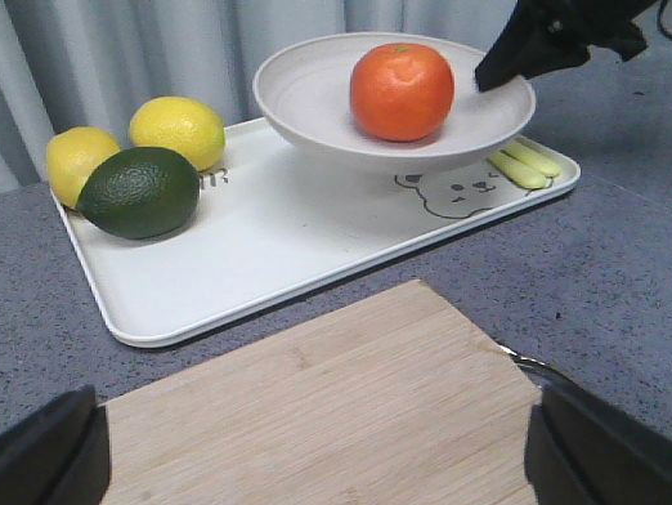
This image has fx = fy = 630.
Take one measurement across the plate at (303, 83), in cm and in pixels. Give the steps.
True size ~ 18.9 cm
Edges: (258, 103), (534, 103)
Size in the image = 534 - 258 = 276 px
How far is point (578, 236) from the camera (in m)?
0.447
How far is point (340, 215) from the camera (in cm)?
48.5
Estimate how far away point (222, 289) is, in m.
0.422
